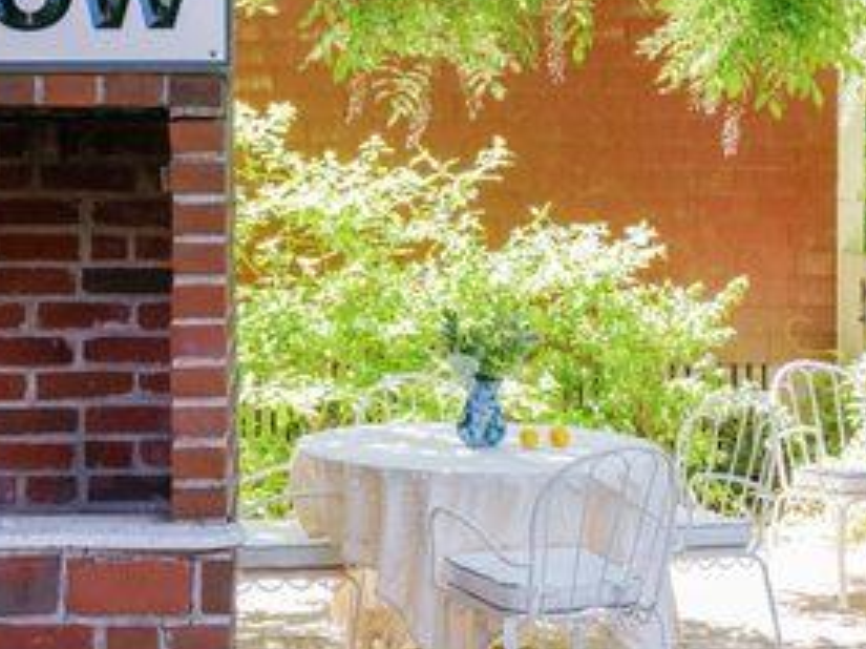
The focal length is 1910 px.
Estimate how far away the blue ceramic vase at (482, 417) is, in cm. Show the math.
Edges: (481, 375), (481, 449)
Real size: about 24.2 cm
Size in the image = 449 - 375 = 74 px
Depth = focal length * real size / size in the image = 1910 * 24.2 / 74 = 624.6 cm
